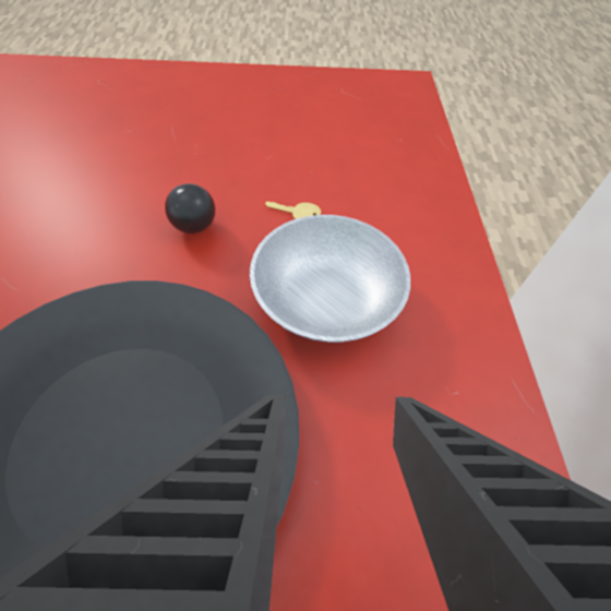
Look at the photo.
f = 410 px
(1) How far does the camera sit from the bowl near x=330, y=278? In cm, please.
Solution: 34.5 cm.
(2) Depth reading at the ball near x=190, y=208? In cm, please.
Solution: 34.0 cm.
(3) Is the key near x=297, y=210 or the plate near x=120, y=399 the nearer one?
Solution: The plate.
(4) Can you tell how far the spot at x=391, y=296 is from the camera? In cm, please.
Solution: 32.0 cm.
